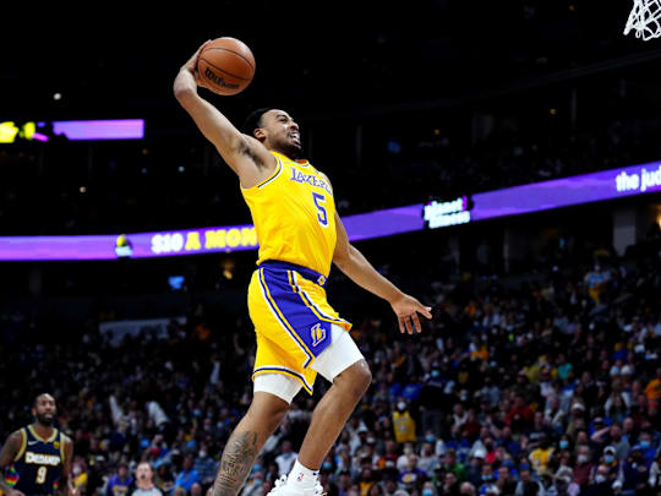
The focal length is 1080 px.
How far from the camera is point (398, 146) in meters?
35.4

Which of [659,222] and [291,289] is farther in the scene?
[659,222]

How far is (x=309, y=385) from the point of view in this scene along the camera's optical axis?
5496mm

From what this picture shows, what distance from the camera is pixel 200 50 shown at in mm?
5718

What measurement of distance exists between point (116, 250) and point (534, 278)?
539 inches

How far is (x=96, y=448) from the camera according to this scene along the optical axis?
2173 cm

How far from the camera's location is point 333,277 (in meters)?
27.9

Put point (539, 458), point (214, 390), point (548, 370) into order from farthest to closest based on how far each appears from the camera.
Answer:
point (214, 390)
point (548, 370)
point (539, 458)

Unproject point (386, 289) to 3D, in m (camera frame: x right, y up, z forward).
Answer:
(0.31, -0.23, 6.07)

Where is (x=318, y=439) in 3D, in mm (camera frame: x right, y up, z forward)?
(-56, -923, 5224)

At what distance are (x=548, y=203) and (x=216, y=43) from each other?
20.7 m

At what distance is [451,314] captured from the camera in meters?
22.5

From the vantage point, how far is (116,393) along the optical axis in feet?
84.0

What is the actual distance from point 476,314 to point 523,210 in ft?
15.7

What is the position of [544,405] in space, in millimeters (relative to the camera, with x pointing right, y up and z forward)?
(3256, -2409, 16605)

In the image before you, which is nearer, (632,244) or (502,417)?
(502,417)

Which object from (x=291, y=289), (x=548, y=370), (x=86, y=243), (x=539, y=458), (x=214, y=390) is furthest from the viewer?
(x=86, y=243)

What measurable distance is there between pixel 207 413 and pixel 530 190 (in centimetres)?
966

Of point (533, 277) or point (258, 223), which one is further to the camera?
point (533, 277)

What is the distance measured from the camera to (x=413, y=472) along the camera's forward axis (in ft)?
50.0

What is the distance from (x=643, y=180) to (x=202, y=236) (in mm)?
13766

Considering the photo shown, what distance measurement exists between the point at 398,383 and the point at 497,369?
196 centimetres

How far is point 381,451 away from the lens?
16.8 meters
